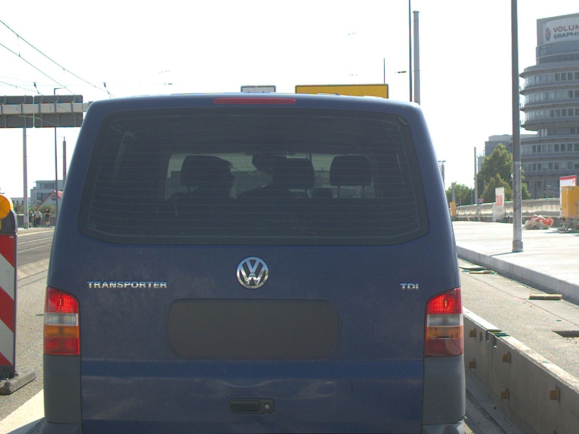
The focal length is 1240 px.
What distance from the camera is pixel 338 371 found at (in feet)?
16.4

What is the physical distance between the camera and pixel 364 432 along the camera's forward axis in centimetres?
502

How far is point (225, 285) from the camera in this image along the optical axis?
5015mm

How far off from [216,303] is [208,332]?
0.13 m

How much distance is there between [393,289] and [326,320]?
0.30 meters

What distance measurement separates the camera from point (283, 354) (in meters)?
5.03

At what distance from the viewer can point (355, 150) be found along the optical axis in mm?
5057

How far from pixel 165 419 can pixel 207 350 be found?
0.33 metres

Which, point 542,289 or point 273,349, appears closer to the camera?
point 273,349

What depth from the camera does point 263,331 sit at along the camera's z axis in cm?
504

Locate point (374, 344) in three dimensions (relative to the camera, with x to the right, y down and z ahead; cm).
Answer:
(34, 51, 498)

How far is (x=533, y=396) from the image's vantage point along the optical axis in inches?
302

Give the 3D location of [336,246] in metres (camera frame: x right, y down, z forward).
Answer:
(0.19, 0.12, 5.00)

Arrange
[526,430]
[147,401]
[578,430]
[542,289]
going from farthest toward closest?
1. [542,289]
2. [526,430]
3. [578,430]
4. [147,401]

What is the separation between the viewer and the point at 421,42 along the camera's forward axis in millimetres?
59595

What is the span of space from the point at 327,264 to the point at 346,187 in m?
0.33

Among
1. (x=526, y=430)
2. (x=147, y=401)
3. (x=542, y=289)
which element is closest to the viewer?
(x=147, y=401)

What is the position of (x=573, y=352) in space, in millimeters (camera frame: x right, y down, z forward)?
(2780, 1323, 12117)

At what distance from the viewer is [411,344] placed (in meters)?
5.03

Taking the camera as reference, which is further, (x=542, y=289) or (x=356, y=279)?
(x=542, y=289)

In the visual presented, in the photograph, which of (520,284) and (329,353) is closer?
(329,353)

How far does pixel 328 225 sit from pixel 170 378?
89 centimetres

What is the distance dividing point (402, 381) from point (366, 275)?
453mm
